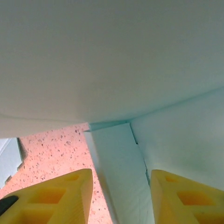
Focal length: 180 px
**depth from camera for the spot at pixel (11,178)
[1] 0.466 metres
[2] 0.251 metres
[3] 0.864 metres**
2

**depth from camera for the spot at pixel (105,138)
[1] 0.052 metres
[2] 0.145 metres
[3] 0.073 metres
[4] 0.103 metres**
4

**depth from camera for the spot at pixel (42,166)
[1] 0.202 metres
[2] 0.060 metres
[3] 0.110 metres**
1

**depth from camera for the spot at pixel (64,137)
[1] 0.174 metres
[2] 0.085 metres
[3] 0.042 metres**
1

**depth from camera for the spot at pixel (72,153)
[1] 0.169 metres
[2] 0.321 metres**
1

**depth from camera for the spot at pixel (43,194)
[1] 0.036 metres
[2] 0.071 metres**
2

